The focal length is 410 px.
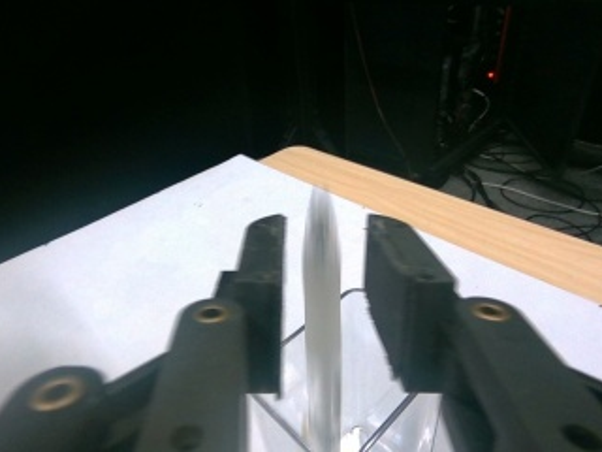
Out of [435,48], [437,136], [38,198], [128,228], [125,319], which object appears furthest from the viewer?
[437,136]

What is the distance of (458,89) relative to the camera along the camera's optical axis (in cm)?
165.8

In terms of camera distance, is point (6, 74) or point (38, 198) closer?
point (6, 74)

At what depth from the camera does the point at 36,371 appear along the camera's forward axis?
0.876ft

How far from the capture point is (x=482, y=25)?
5.284 ft

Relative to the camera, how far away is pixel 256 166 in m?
0.481

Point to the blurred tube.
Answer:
[320,330]

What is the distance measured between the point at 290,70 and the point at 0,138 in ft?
2.735

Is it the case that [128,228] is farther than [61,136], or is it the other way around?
[61,136]

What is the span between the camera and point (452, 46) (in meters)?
1.494

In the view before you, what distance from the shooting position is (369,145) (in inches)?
62.60

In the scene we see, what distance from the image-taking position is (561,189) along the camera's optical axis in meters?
1.513

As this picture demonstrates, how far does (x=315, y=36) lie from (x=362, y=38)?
0.669 ft

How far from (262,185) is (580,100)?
1295 millimetres

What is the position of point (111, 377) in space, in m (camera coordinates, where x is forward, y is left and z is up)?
(0.259, 0.122, -0.098)

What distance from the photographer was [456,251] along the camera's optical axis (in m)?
0.330

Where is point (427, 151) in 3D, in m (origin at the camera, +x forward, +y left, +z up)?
(1.508, -0.463, 0.272)

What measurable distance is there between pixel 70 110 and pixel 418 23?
3.566ft
